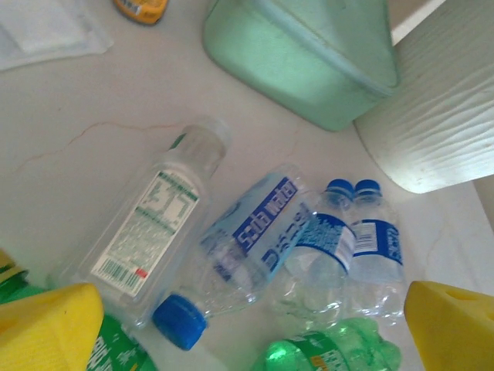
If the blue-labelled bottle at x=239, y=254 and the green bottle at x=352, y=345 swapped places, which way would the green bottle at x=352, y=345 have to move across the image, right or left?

left

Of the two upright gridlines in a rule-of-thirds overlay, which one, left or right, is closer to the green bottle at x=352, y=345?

right

